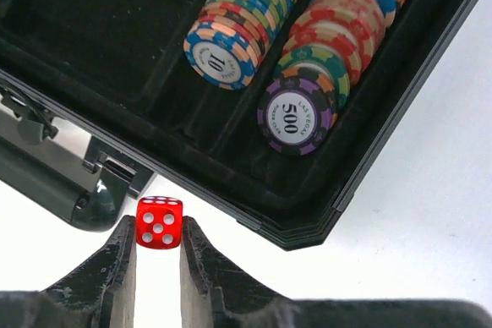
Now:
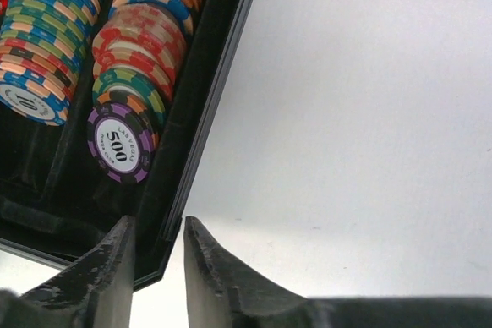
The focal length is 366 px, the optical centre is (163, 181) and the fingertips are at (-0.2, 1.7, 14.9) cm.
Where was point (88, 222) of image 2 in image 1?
[254, 181]
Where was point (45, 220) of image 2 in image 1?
[220, 170]
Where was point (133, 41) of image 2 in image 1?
[344, 24]
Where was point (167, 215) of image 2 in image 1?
[341, 188]
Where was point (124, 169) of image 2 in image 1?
[290, 141]
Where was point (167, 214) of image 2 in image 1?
[341, 187]
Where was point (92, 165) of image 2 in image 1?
[255, 132]
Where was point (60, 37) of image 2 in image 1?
[271, 9]
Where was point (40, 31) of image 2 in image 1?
[256, 0]
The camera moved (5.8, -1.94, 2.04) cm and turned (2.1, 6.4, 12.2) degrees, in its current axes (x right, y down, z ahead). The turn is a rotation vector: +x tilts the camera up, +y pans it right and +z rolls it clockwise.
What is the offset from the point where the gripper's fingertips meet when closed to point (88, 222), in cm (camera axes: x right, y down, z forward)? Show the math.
In image 1: (254, 181)
Lens distortion: small
With the camera's turn undone = (254, 181) rotated by (-2.1, -6.4, -12.2) degrees = (211, 180)
Shift in x = 211 - 88 = 123 px
Pixels from centre = 211 - 163 = 48 px
Depth = (focal length * move right - pixels from centre * move ahead) / shift = (366 * 5.8 - 48 * 2.04) / 123 = (2122.8 - 97.92) / 123 = 2024.88 / 123 = 16.5 cm
Right of the camera = (x - centre x) * depth / focal length = (88 - 163) * 16.5 / 366 = -3.4 cm
Down from the camera = (y - centre y) * depth / focal length = (222 - 181) * 16.5 / 366 = 1.8 cm
Offset = (right, down, depth) - fingertips = (-3.4, 1.8, 16.5) - (-0.2, 1.7, 14.9) = (-3.2, 0.1, 1.6) cm
Between the fingers? maybe
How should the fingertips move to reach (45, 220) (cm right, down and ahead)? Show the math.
In image 1: (220, 170)
Lens distortion: small
With the camera's turn undone = (220, 170) rotated by (-2.1, -6.4, -12.2) degrees = (177, 176)
Shift in x = 177 - 45 = 132 px
Pixels from centre = 177 - 163 = 14 px
Depth = (focal length * move right - pixels from centre * move ahead) / shift = (366 * 5.8 - 14 * 2.04) / 132 = (2122.8 - 28.56) / 132 = 2094.24 / 132 = 15.9 cm
Right of the camera = (x - centre x) * depth / focal length = (45 - 163) * 15.9 / 366 = -5.1 cm
Down from the camera = (y - centre y) * depth / focal length = (220 - 181) * 15.9 / 366 = 1.7 cm
Offset = (right, down, depth) - fingertips = (-5.1, 1.7, 15.9) - (-0.2, 1.7, 14.9) = (-4.9, 0.0, 1.0) cm
Between the fingers? maybe
